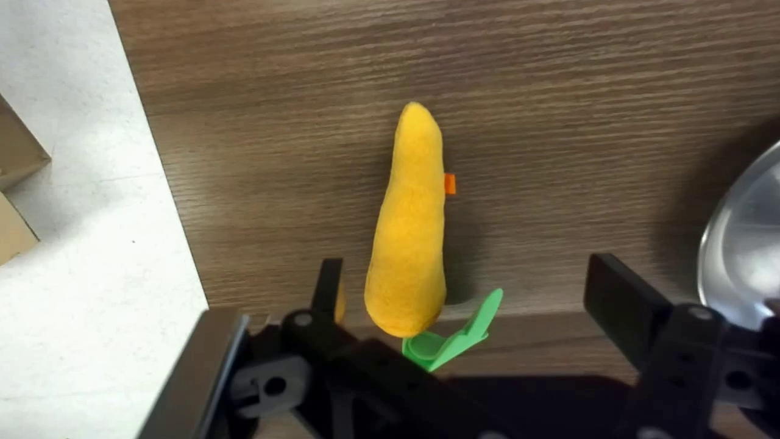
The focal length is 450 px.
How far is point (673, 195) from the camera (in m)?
0.221
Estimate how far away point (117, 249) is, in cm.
114.5
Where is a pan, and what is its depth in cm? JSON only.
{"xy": [746, 238], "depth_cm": 21.2}
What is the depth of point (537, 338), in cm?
26.2
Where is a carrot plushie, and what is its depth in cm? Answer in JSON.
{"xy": [411, 231], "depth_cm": 19.1}
